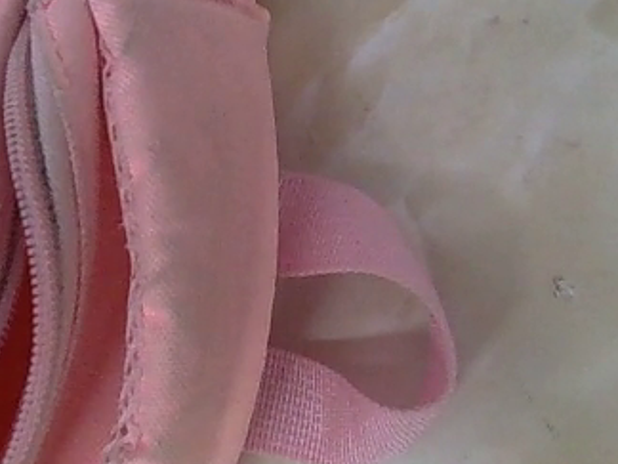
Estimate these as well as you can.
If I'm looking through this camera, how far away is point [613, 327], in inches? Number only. 5.7
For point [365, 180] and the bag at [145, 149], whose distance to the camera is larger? point [365, 180]
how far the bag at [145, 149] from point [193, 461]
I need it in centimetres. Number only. 5.5
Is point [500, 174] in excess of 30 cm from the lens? no
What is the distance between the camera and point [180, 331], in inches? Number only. 5.1
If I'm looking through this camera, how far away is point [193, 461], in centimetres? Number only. 13.2
